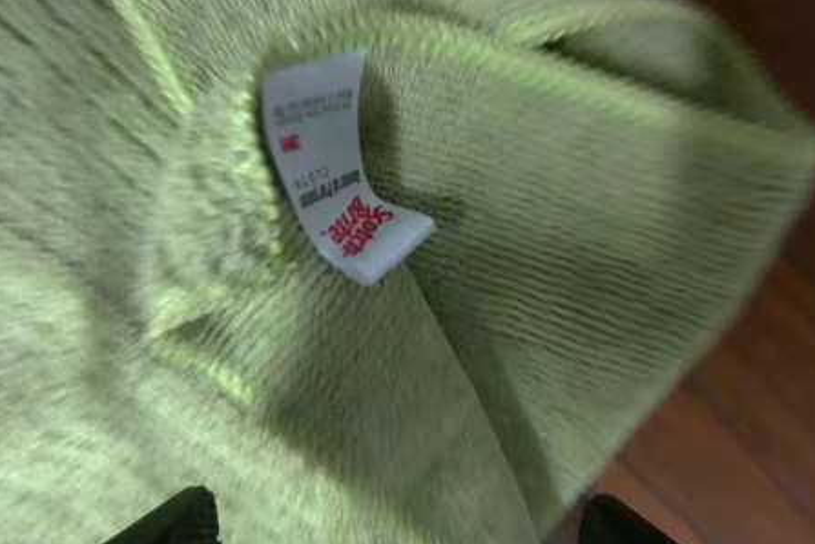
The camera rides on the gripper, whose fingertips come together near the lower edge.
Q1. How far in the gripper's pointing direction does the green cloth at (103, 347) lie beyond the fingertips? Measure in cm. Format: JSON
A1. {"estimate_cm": 4.2}

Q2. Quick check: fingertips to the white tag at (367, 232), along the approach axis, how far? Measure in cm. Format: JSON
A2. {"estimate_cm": 3.9}

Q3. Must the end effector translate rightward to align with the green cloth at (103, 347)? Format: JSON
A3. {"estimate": false}

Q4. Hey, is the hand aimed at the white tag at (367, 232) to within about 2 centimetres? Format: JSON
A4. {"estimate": false}

